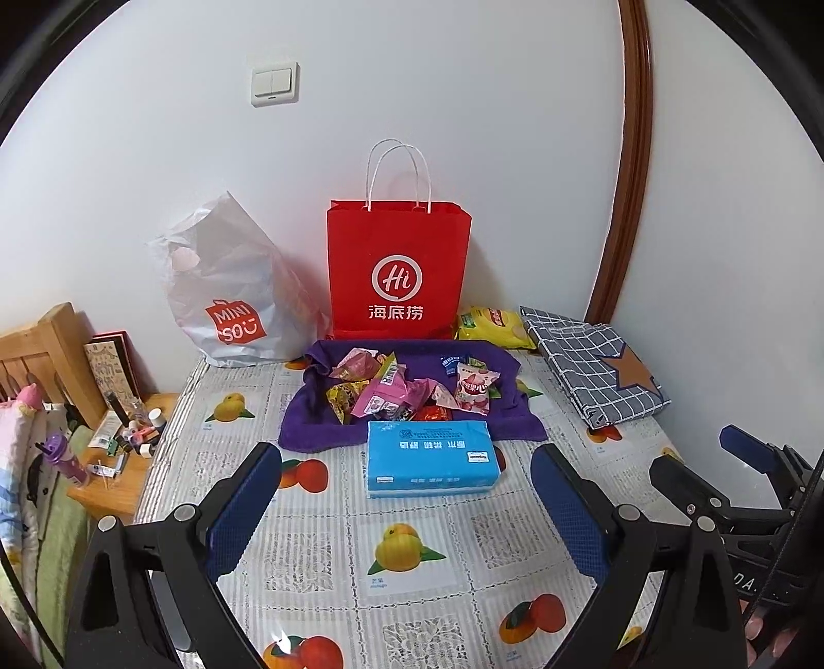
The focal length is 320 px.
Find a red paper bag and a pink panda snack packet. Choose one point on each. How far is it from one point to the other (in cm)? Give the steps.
Red paper bag: at (396, 256), depth ≈ 48.9 cm
Pink panda snack packet: at (473, 382), depth ≈ 47.8 cm
Difference in the image plane ≈ 23.2 cm
Depth difference = 48.9 − 47.8 = 1.1 cm
Total distance = √(difference in the image plane² + depth difference²) = √(23.2² + 1.1²) = 23.2 cm
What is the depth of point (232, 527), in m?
0.07
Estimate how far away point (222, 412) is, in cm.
44.3
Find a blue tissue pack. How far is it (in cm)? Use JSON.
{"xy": [413, 458], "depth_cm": 34.5}
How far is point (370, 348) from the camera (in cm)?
57.1
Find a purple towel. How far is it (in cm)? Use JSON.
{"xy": [310, 428], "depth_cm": 39.7}
